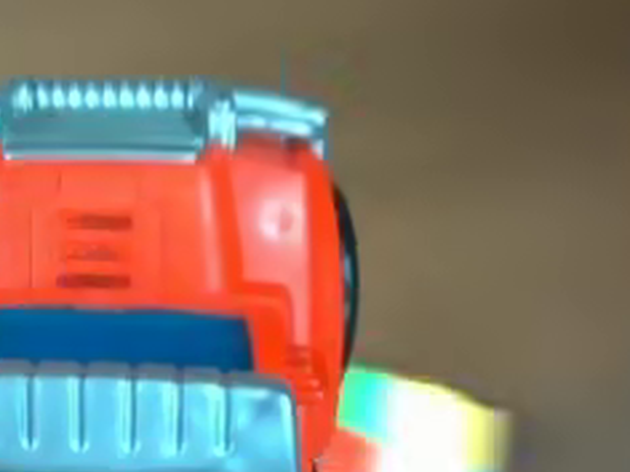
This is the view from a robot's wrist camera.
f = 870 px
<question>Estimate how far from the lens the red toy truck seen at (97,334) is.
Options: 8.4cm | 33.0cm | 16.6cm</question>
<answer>8.4cm</answer>
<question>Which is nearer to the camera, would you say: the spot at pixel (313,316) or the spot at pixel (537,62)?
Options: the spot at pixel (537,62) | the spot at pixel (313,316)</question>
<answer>the spot at pixel (313,316)</answer>
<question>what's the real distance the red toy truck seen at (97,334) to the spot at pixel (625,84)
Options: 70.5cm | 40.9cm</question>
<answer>40.9cm</answer>
